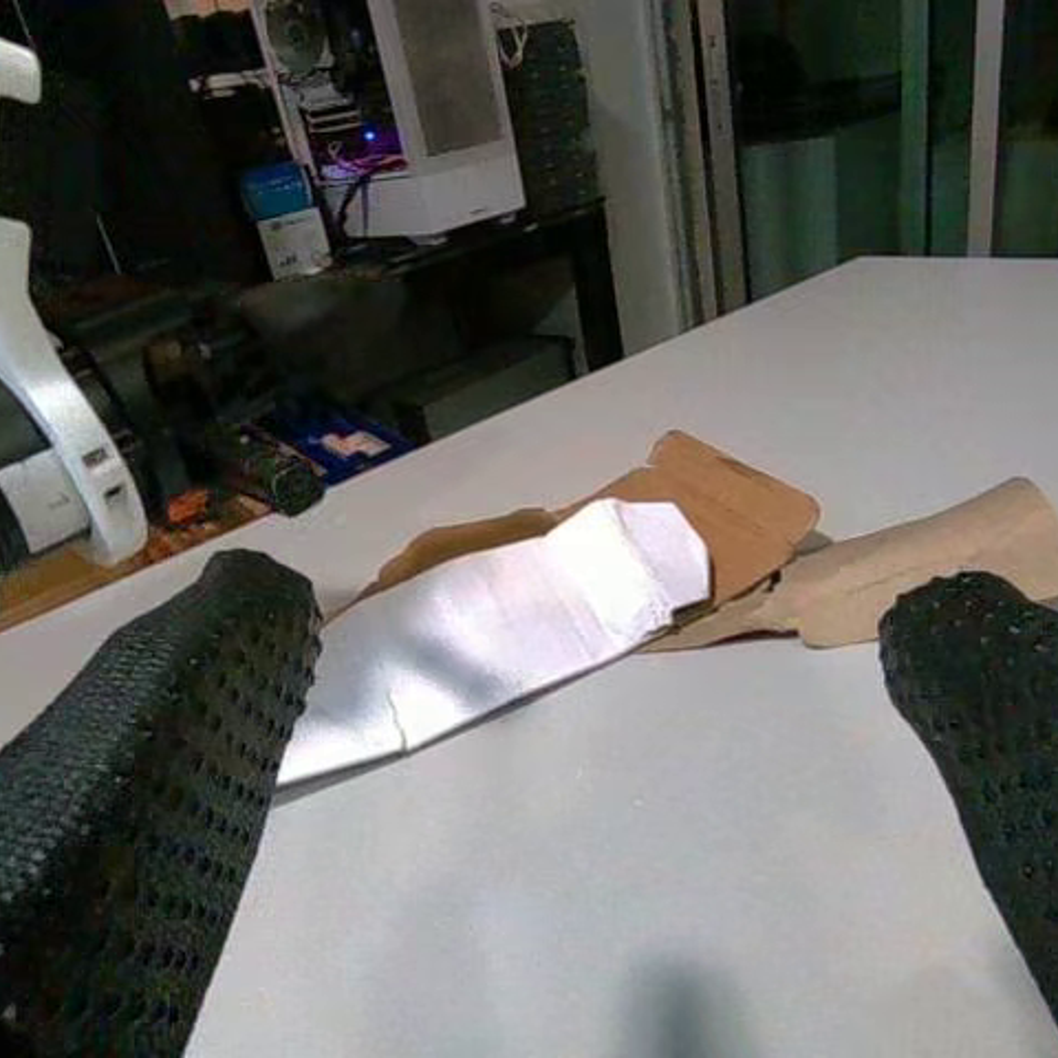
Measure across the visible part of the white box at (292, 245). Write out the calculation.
True span ≈ 8.7 cm
Endpoints: (267, 253), (324, 236)
Span in pixels = sqrt((324 - 267)^2 + (253 - 236)^2) = 59 px
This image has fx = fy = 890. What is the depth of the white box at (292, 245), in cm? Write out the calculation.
Depth = focal length * true span / span in pixels = 890 * 8.7 / 59 = 131.2 cm
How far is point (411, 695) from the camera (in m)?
0.278
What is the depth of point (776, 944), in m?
0.192
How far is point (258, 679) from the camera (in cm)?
8.4
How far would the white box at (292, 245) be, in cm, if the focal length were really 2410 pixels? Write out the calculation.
Depth = focal length * true span / span in pixels = 2410 * 8.7 / 59 = 355.4 cm
